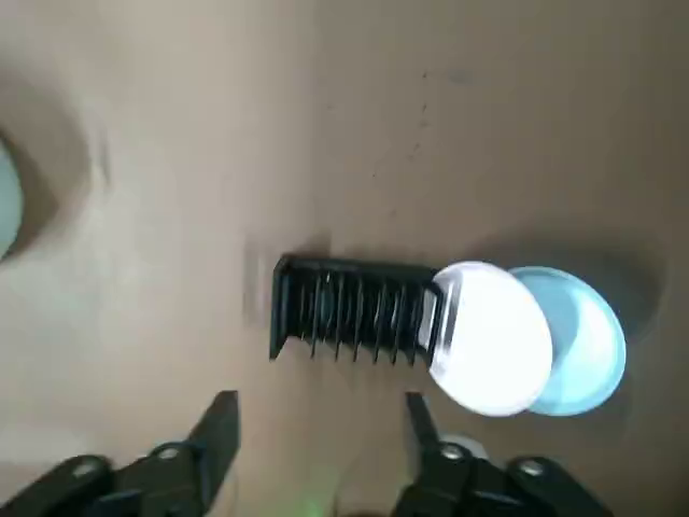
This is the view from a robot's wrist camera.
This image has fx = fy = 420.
<question>Pixel (492, 156) nearer to the lens than pixel (368, 434)?</question>
<answer>Yes</answer>
<question>Does pixel (78, 437) appear closer to the camera than pixel (388, 209) in this picture?</question>
<answer>No</answer>
<question>Measure how far pixel (388, 209) and pixel (492, 156) are from each other. Report lengths in cm. No need to be exact. Say it as you would aloud.</question>
<answer>Fifteen centimetres</answer>
